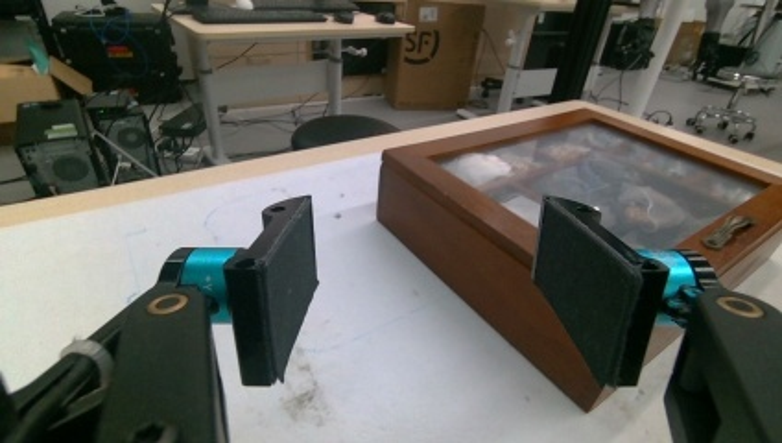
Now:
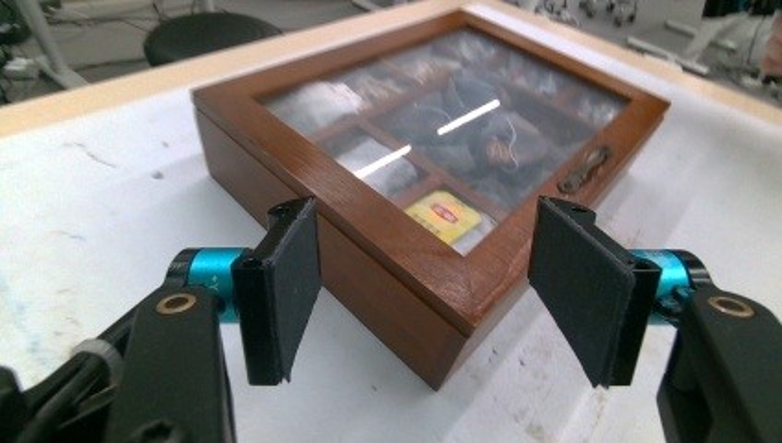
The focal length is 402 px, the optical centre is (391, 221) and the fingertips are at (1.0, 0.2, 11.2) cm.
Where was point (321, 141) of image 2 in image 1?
[485, 191]
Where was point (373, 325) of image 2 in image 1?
[523, 346]
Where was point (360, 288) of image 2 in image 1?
[517, 308]
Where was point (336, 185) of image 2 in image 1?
[505, 221]
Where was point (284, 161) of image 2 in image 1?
[462, 200]
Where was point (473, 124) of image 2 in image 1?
[609, 193]
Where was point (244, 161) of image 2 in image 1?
[420, 203]
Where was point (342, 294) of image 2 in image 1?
[492, 316]
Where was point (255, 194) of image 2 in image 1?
[423, 231]
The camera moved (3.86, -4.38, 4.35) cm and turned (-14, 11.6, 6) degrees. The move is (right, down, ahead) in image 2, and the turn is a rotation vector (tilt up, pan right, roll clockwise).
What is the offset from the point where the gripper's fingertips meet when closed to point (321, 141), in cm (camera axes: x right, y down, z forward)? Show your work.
Match in image 1: (485, 191)
Lens distortion: small
With the camera's turn undone = (485, 191) rotated by (14, -11.6, -6) degrees = (395, 84)
Disparity in x = 395 - 321 = 74 px
Pixels from centre = 395 - 391 = 4 px
Depth = (focal length * move right - pixels from centre * move ahead) / disparity = (402 * 3.86 - 4 * 4.35) / 74 = (1551.72 - 17.4) / 74 = 1534.32 / 74 = 20.7 cm
Right of the camera = (x - centre x) * depth / focal length = (321 - 391) * 20.7 / 402 = -3.6 cm
Down from the camera = (y - centre y) * depth / focal length = (141 - 221) * 20.7 / 402 = -4.1 cm
From the fingertips = (right, down, depth) - fingertips = (-3.6, -4.1, 20.7) - (1.0, 0.2, 11.2) = (-4.6, -4.3, 9.5) cm
Is that point where the fingertips would close? no
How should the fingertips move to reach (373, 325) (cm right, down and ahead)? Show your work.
Match in image 1: (523, 346)
Lens distortion: small
With the camera's turn undone = (523, 346) rotated by (14, -11.6, -6) degrees = (440, 232)
Disparity in y = 232 - 325 = -93 px
Pixels from centre = 232 - 221 = 11 px
Depth = (focal length * move down - pixels from centre * move ahead) / disparity = (402 * (-4.38) - 11 * 4.35) / (-93) = (-1760.76 - 47.85) / (-93) = -1808.61 / (-93) = 19.4 cm
Right of the camera = (x - centre x) * depth / focal length = (373 - 391) * 19.4 / 402 = -0.9 cm
Down from the camera = (y - centre y) * depth / focal length = (325 - 221) * 19.4 / 402 = 5.0 cm
From the fingertips = (right, down, depth) - fingertips = (-0.9, 5.0, 19.4) - (1.0, 0.2, 11.2) = (-1.9, 4.8, 8.2) cm
Is that point where the fingertips would close? no
